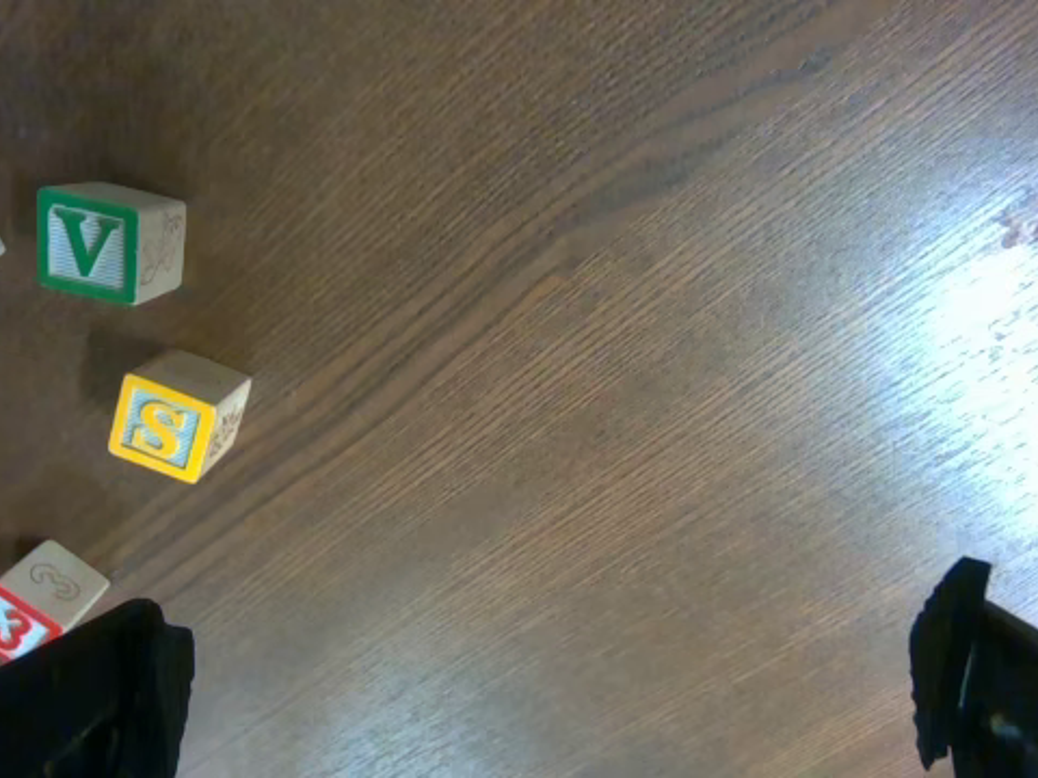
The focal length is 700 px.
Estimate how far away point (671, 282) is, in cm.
23.6
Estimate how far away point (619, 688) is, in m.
0.294
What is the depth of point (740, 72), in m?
0.214
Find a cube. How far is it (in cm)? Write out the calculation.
Position in the image: (182, 400)
Opposite edges: (121, 395), (236, 434)
Apparent size = √((236 - 121)² + (434 - 395)²) = 121 px
Real size ≈ 3.8 cm
Distance from the camera = focal length × real size / apparent size = 700 × 3.8 / 121 = 22.0 cm
